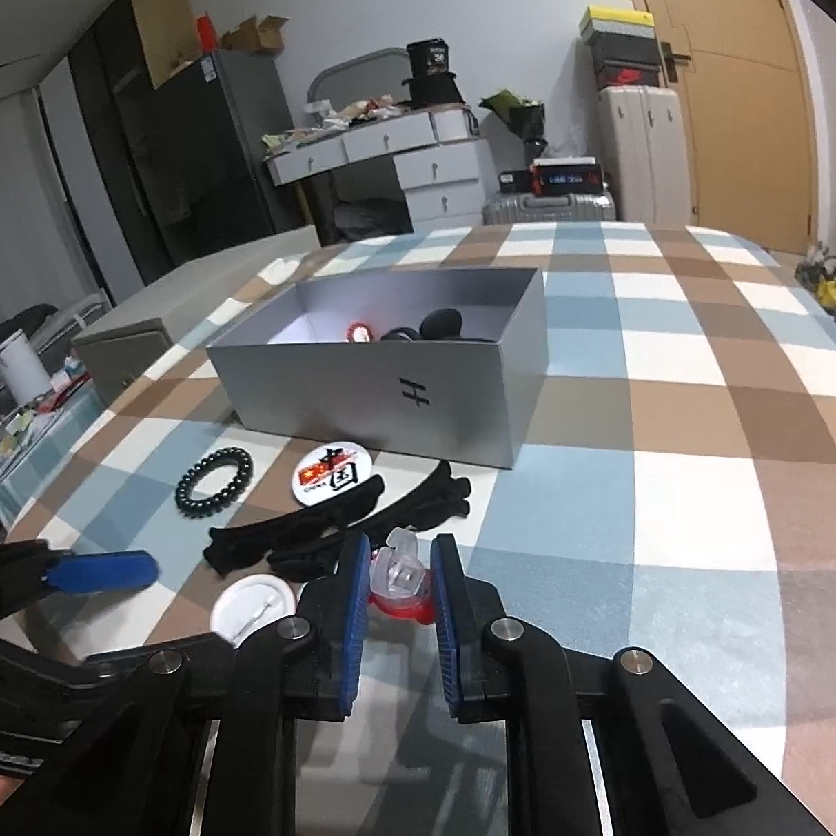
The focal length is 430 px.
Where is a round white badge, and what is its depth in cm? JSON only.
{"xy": [333, 468], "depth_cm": 21.1}
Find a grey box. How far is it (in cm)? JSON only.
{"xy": [429, 400], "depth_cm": 18.5}
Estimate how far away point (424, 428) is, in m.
0.197
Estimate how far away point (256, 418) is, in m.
0.257
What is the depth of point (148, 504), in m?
0.235
